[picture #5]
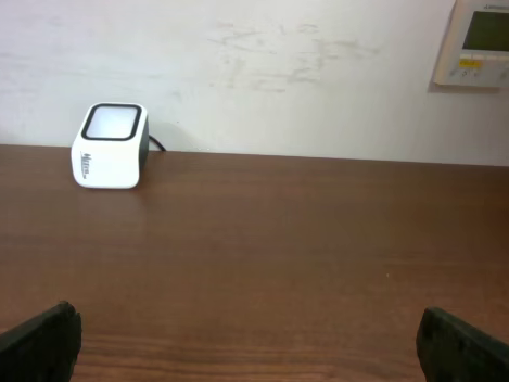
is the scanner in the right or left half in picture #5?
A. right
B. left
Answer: B
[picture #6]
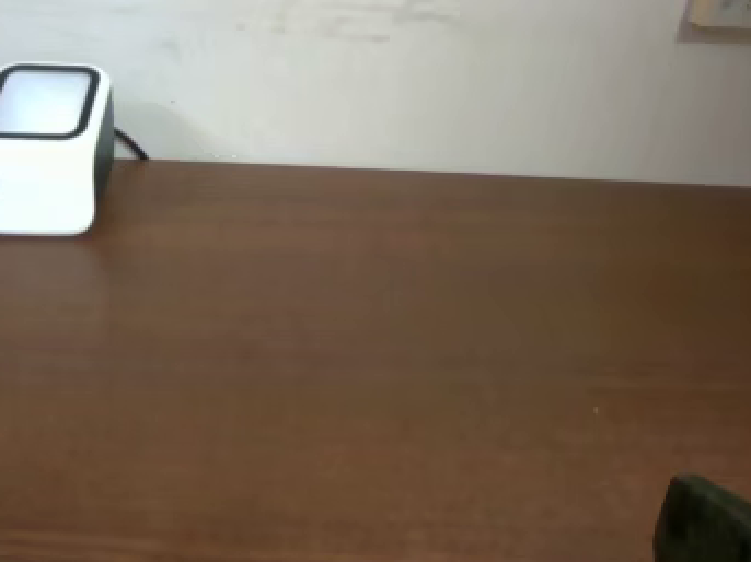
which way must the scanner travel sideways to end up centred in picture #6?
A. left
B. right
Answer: B
